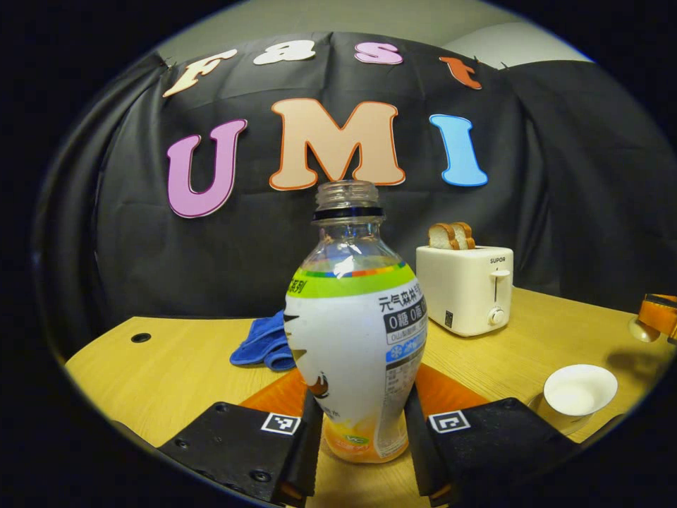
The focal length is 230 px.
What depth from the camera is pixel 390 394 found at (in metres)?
0.08

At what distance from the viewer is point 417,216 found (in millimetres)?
614

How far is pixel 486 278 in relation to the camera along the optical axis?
0.28 meters

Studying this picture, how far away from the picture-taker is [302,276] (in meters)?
0.08

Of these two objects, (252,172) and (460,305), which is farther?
(252,172)

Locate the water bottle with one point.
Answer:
[355, 331]

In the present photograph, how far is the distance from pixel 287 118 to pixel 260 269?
0.49m

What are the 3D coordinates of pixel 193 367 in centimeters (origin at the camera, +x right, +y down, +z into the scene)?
(-23.0, 19.2, 25.3)

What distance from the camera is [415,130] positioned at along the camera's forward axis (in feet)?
1.91

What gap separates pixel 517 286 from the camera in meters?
0.57

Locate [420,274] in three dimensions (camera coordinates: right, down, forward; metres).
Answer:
(0.158, 0.044, 0.413)

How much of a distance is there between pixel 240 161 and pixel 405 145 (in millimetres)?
477

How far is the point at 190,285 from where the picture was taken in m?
0.54

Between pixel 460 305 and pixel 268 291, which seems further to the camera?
pixel 268 291

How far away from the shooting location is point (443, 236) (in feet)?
1.21

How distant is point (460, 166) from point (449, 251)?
17.97 inches

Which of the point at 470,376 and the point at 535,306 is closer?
the point at 470,376

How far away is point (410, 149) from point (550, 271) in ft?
2.18
